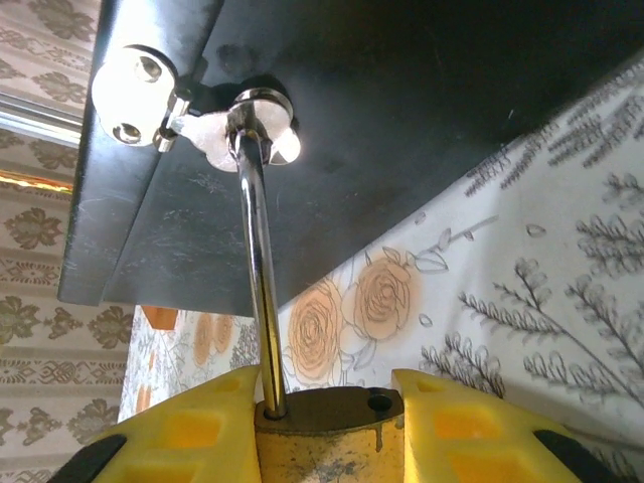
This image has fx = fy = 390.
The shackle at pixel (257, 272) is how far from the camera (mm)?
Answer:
about 72 mm
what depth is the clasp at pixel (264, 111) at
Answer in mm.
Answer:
about 74 mm
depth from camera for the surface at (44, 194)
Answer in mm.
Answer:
about 634 mm
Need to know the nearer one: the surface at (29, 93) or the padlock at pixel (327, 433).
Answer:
the padlock at pixel (327, 433)
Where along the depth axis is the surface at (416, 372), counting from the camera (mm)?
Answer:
about 87 mm
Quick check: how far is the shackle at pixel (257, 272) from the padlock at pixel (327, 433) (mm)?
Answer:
about 32 mm
